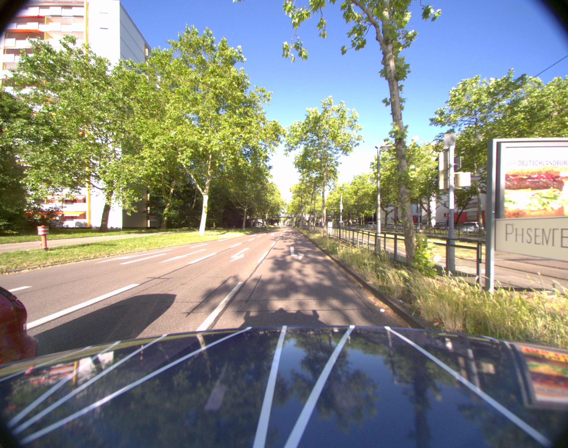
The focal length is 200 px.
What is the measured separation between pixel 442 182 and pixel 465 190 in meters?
0.58

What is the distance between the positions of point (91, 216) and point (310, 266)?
4367cm

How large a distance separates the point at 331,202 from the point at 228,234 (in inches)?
1662

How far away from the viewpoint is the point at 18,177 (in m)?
14.2

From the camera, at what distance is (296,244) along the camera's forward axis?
16.0 meters

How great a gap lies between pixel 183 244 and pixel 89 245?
18.6 feet

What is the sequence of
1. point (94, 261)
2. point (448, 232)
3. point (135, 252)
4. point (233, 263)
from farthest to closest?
point (135, 252), point (94, 261), point (233, 263), point (448, 232)

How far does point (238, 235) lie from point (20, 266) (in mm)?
22010

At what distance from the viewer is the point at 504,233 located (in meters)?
3.16

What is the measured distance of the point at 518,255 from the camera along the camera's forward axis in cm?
320

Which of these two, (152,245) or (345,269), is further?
(152,245)

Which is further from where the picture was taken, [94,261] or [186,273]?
[94,261]

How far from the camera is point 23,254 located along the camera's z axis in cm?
934

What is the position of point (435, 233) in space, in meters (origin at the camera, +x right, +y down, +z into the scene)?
(14.77, 0.71, 19.55)

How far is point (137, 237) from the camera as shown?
60.1ft

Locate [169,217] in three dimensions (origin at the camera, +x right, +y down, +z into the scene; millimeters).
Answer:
(-20070, -1420, 34580)

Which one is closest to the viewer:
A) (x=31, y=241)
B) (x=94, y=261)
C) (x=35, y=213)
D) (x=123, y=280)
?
(x=123, y=280)

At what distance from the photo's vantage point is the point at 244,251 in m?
12.8

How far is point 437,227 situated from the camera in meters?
19.5

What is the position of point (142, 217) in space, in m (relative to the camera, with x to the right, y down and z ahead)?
(-28.84, -1.84, 40.33)

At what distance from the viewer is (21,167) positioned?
1442 centimetres

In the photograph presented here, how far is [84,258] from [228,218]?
46.9m

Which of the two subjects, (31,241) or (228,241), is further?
(228,241)
